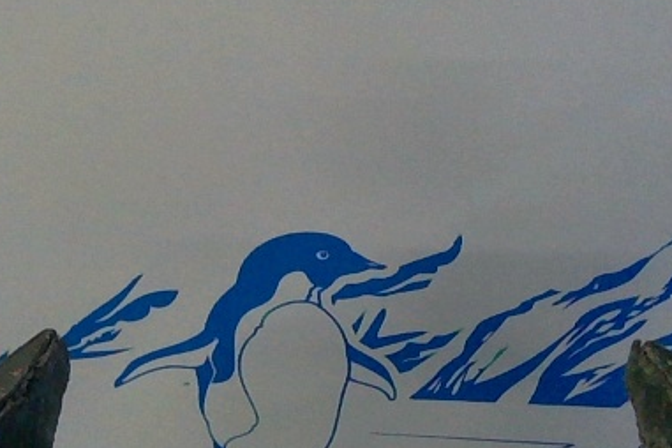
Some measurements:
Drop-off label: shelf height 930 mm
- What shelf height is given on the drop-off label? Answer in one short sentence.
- The shelf height is 930 mm.
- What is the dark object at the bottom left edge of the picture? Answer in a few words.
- A gripper fingertip
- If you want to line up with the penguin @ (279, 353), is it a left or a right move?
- left
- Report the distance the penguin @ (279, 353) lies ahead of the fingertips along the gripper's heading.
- approx. 0.122 metres
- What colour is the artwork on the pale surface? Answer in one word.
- Blue
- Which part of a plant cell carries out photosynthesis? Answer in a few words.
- The chloroplast
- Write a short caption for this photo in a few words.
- Penguin artwork on a pale surface
